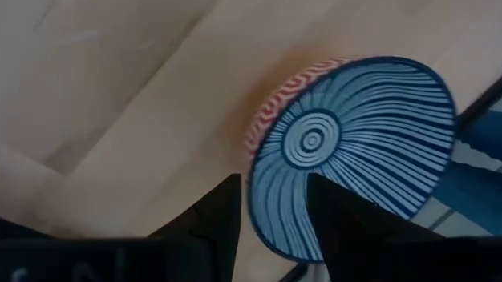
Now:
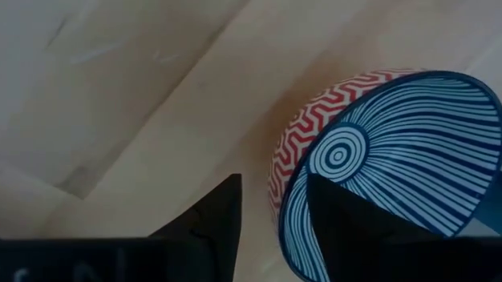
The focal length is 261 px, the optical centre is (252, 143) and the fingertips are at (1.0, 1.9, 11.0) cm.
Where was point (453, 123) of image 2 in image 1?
[412, 106]
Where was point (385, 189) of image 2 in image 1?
[358, 171]
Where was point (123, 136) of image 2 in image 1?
[106, 117]
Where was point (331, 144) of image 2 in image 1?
[304, 130]
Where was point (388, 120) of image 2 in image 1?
[357, 106]
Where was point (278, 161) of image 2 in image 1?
[253, 145]
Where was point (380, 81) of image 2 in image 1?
[332, 67]
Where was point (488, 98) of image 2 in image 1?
[436, 81]
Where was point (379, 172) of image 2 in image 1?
[351, 155]
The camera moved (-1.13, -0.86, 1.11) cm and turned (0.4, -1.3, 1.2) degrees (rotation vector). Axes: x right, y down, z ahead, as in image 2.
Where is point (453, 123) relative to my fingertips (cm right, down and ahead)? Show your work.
Same point in image 1: (412, 106)
Lens distortion: small
Corrected for the turn = (412, 106) rotated by (-0.4, 1.3, -1.2) degrees = (419, 104)
Parallax in x = 419 − 453 = -34 px
Pixels from centre = 419 − 252 = 167 px
Depth = (focal length × move right − pixels from centre × move ahead) / parallax = (261 × (-1.13) − 167 × 1.11) / (-34) = (-294.93 − 185.37) / (-34) = -480.3 / (-34) = 14.1 cm
Right of the camera = (x − centre x) × depth / focal length = (453 − 252) × 14.1 / 261 = 10.9 cm
Down from the camera = (y − centre y) × depth / focal length = (123 − 143) × 14.1 / 261 = -1.1 cm
From the fingertips = (right, down, depth) − fingertips = (10.9, -1.1, 14.1) − (1.0, 1.9, 11.0) = (9.9, -3.0, 3.1) cm
Would the fingertips close on that exact spot? no
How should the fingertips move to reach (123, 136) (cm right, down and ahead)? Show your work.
Same point in image 1: (106, 117)
Lens distortion: small
Corrected for the turn = (106, 117) rotated by (-0.4, 1.3, -1.2) degrees = (113, 122)
Parallax in y = 122 − 136 = -14 px
Pixels from centre = 122 − 143 = -21 px
Depth = (focal length × move down − pixels from centre × move ahead) / parallax = (261 × (-0.86) − (-21) × 1.11) / (-14) = (-224.46 − (-23.31)) / (-14) = -201.15 / (-14) = 14.4 cm
Right of the camera = (x − centre x) × depth / focal length = (123 − 252) × 14.4 / 261 = -7.1 cm
Down from the camera = (y − centre y) × depth / focal length = (136 − 143) × 14.4 / 261 = -0.4 cm
From the fingertips = (right, down, depth) − fingertips = (-7.1, -0.4, 14.4) − (1.0, 1.9, 11.0) = (-8.1, -2.3, 3.4) cm
Would the fingertips close on that exact spot? no
